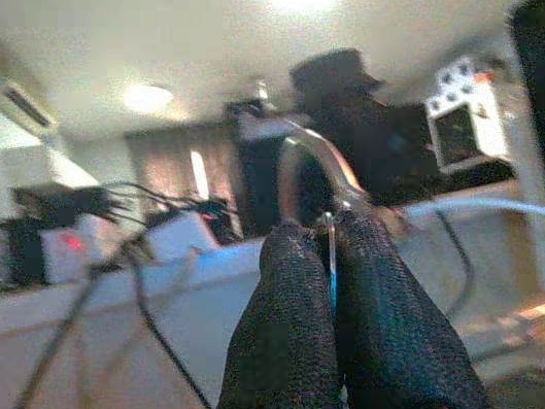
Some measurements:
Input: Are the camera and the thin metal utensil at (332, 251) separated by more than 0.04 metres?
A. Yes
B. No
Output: A.
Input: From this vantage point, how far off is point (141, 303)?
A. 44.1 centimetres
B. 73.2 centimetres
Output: A.
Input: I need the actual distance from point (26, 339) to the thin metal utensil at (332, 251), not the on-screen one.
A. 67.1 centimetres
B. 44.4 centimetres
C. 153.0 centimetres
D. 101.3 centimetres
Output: B.
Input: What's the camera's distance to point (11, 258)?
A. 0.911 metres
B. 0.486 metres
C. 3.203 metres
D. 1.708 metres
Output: B.
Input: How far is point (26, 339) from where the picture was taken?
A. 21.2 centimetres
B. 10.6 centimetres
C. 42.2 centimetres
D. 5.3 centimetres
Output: C.
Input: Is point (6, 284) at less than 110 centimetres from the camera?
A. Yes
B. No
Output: A.
